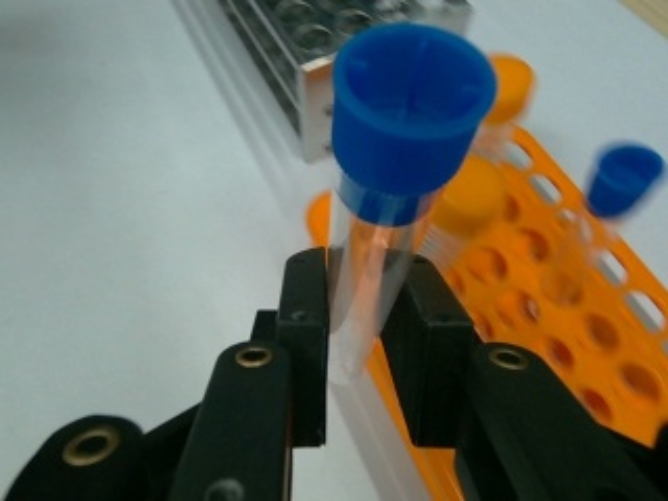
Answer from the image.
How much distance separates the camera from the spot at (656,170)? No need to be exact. Roughly 12 centimeters.
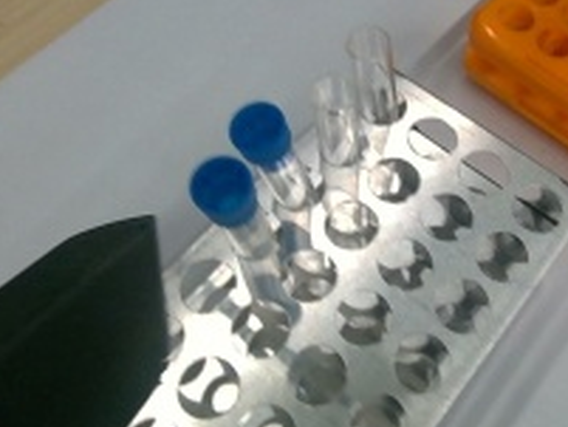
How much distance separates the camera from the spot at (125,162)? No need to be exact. Roughly 32 centimeters.
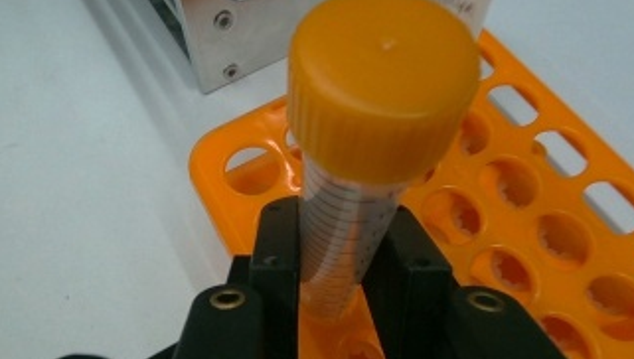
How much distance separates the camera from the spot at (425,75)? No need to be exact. Roughly 4 centimeters.
